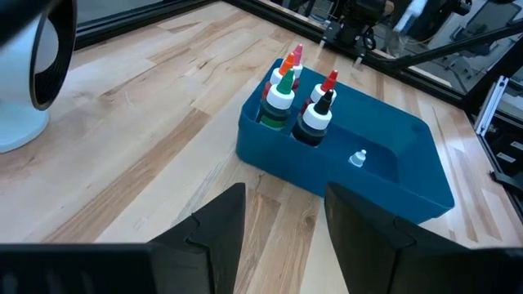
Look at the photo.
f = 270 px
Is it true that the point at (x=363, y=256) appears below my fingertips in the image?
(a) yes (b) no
a
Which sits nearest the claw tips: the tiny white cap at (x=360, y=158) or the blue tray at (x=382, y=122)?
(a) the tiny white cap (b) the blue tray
a
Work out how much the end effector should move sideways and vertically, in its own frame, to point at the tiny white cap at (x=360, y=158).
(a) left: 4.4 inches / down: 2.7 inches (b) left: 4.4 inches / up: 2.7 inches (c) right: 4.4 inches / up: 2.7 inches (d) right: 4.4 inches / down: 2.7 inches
d
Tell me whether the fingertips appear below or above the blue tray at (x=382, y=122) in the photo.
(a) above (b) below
b
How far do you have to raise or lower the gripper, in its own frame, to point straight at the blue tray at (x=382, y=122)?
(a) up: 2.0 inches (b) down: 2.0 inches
b
